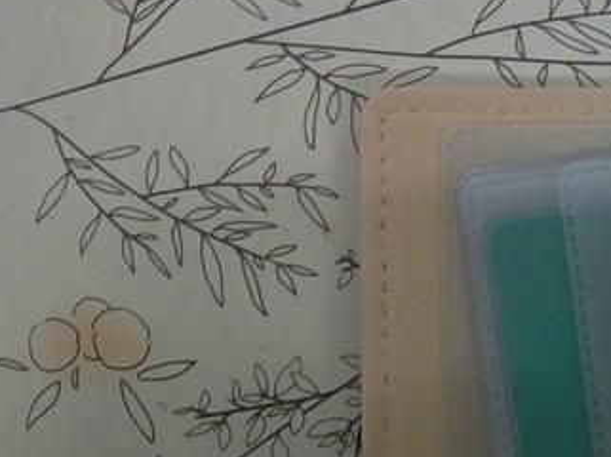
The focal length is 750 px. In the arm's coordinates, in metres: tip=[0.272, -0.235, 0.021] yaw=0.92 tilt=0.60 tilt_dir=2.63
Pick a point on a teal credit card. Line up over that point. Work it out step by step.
Teal credit card: at (539, 395)
Where the gripper would land: (337, 384)
Gap right in the picture ≈ 0.028 m
Gap up in the picture ≈ -0.001 m
Picture right, in the arm's axes = (cos(yaw), sin(yaw)) = (cos(0.92), sin(0.92)) = (0.606, 0.796)
Picture up, in the arm's axes = (-sin(yaw), cos(yaw)) = (-0.796, 0.606)
Move = gap right * picture right + gap up * picture up = 0.028 * (0.606, 0.796) + (-0.001) * (-0.796, 0.606) = (0.018, 0.022) m
Target = tip + move = (0.272, -0.235) + (0.018, 0.022) = (0.290, -0.213) m
Distance to move = sqrt(0.018^2 + 0.022^2) = 0.028 m
Lined up before the move (within 0.02 m)? 0.028 >= 0.02, so no
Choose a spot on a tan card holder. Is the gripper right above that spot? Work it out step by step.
Tan card holder: at (406, 301)
Where the gripper would land: (337, 384)
Gap right in the picture ≈ 0.010 m
Gap up in the picture ≈ 0.011 m
Picture right, in the arm's axes = (cos(yaw), sin(yaw)) = (cos(0.92), sin(0.92)) = (0.606, 0.796)
Picture up, in the arm's axes = (-sin(yaw), cos(yaw)) = (-0.796, 0.606)
Move = gap right * picture right + gap up * picture up = 0.010 * (0.606, 0.796) + 0.011 * (-0.796, 0.606) = (-0.003, 0.015) m
Target = tip + move = (0.272, -0.235) + (-0.003, 0.015) = (0.269, -0.220) m
Distance to move = sqrt((-0.003)^2 + 0.015^2) = 0.015 m
Lined up (within 0.02 m)? 0.015 < 0.02, so yes
